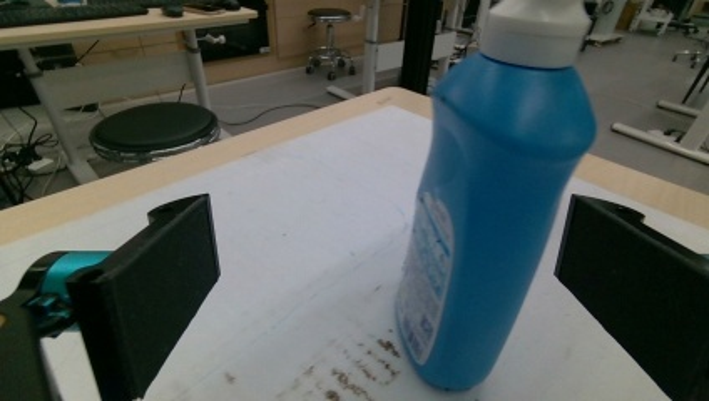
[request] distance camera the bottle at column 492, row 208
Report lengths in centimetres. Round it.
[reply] Roughly 13 centimetres from the viewpoint.
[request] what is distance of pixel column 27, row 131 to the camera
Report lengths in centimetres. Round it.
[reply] Somewhere near 158 centimetres.
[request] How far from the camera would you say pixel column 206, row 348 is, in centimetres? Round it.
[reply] 22 centimetres or so.
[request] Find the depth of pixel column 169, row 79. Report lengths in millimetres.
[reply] It's about 1621 millimetres away.
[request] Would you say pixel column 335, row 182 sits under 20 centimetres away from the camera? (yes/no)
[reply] No.
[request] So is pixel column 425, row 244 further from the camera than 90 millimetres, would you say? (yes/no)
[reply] Yes.
